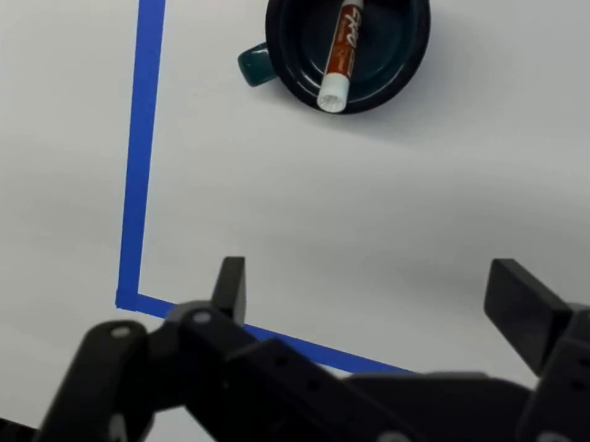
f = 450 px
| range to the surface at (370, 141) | 39.5 cm. |
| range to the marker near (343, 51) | 29.3 cm. |
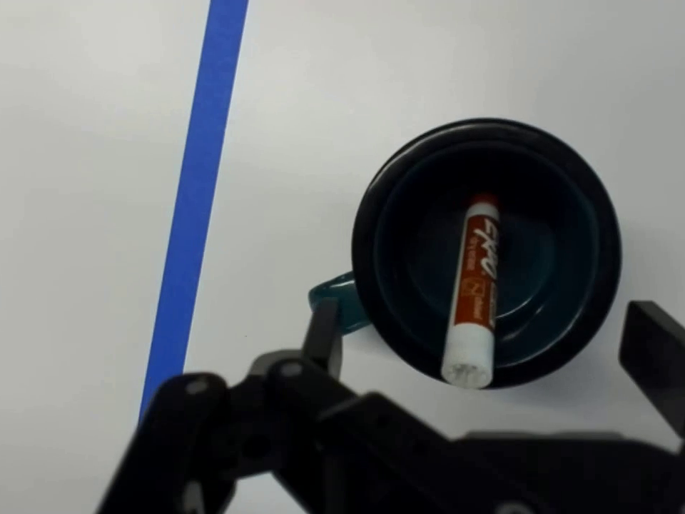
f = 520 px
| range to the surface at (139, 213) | 33.2 cm. |
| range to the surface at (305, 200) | 30.7 cm. |
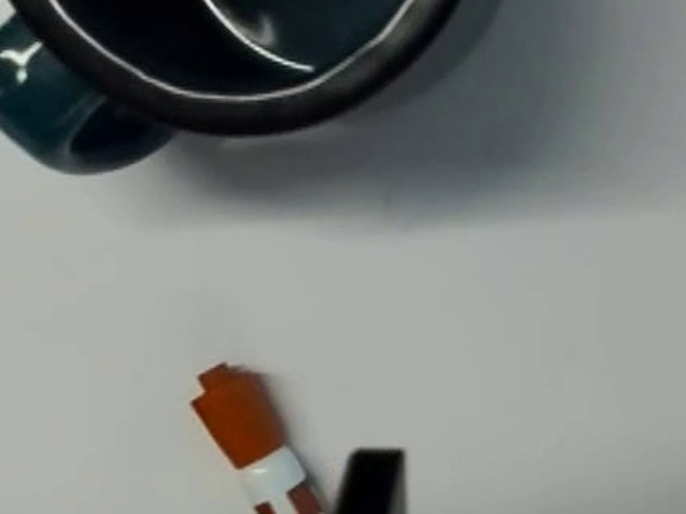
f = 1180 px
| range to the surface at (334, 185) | 32.8 cm. |
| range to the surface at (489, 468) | 32.7 cm. |
